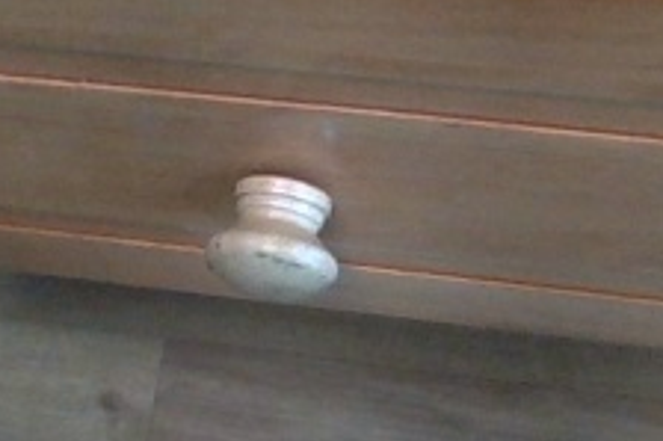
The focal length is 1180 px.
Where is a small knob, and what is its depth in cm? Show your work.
Pixel: (273, 258)
Edges: (272, 176), (272, 300)
Size in the image = 300 - 176 = 124 px
Physical size ≈ 2.4 cm
Distance = focal length · physical size / size in the image = 1180 · 2.4 / 124 = 22.8 cm
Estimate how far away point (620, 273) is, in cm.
23.8
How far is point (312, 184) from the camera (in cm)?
22.3
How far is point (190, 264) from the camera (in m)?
0.272
